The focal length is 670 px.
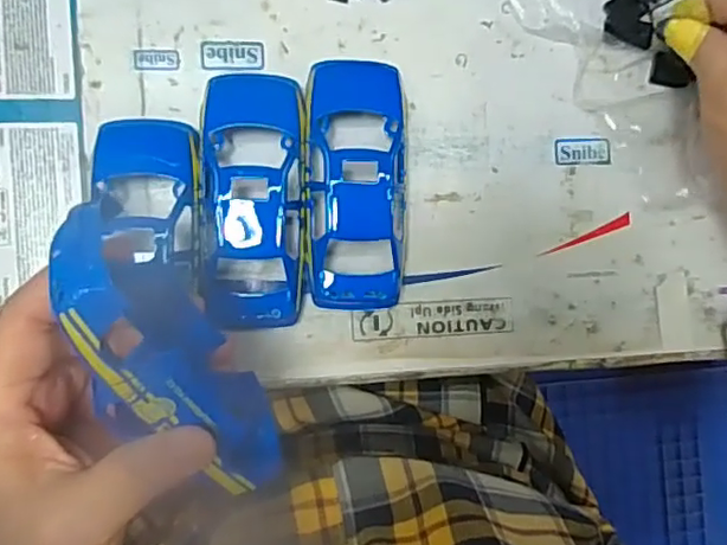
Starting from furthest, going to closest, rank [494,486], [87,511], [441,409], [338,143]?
[441,409], [338,143], [494,486], [87,511]

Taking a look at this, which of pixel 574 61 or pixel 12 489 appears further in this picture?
pixel 574 61

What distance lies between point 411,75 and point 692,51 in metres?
0.146

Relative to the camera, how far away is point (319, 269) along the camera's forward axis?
1.116 feet

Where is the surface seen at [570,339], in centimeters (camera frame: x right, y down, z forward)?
(11.8, 3.8, 37.8)

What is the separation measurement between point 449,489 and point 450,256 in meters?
0.139

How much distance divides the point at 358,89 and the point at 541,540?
23.1 centimetres

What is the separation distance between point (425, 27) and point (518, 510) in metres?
0.256

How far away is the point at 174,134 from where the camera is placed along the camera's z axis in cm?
34.0

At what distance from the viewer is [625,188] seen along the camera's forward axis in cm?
38.0

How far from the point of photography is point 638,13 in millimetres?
381

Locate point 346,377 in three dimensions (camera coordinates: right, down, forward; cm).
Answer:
(-0.9, 5.7, 36.7)

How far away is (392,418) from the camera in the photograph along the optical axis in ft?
1.416

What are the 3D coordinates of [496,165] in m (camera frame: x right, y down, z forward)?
(0.076, -0.061, 0.376)

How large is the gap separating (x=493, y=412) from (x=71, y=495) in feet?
0.970

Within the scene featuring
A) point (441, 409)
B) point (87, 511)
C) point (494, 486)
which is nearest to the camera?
point (87, 511)

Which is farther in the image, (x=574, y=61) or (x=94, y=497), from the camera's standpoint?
(x=574, y=61)

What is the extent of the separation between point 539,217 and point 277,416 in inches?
8.04

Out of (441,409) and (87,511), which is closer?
(87,511)

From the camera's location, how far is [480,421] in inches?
17.56

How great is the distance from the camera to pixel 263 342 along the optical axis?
359 millimetres

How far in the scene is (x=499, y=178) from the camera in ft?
1.233

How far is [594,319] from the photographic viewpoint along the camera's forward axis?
378 millimetres
